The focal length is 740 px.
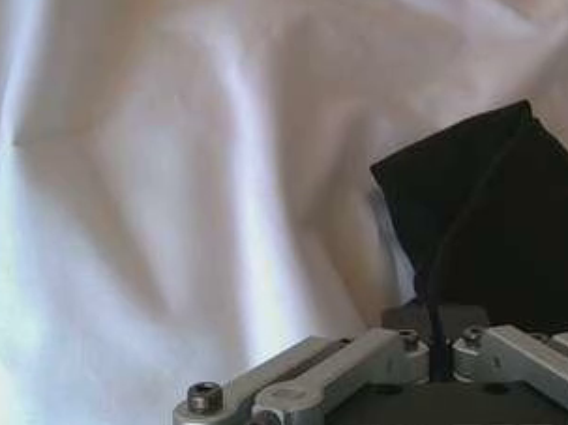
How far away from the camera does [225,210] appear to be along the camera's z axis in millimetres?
256

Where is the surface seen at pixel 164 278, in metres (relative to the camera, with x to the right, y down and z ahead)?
(-0.036, 0.020, 0.239)

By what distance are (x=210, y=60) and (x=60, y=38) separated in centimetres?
5.6

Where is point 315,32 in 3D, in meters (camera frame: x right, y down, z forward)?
(0.014, -0.080, 0.324)

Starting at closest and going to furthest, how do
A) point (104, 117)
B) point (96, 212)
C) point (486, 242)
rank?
point (96, 212) < point (104, 117) < point (486, 242)

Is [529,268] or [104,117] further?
[529,268]

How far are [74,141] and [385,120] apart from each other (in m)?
0.13

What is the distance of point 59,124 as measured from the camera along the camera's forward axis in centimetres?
25.4

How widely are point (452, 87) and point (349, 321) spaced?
0.16 metres

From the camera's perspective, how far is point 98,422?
21.7cm

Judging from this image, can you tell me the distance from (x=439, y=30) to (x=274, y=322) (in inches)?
8.13

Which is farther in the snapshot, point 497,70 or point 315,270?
point 497,70

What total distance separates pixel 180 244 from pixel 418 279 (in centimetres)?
9.3

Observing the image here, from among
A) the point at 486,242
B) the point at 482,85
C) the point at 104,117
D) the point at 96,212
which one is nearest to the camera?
the point at 96,212

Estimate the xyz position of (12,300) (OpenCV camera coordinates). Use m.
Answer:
(-0.076, 0.024, 0.224)

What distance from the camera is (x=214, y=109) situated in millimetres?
277

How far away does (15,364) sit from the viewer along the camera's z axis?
8.59 inches

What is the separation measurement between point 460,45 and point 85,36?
0.635 ft

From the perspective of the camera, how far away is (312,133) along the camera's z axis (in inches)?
11.34

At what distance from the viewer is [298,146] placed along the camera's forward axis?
0.917 ft

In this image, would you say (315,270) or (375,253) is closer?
(315,270)

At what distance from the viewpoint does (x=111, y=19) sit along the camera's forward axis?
0.29 m

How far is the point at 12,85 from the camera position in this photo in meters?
0.25
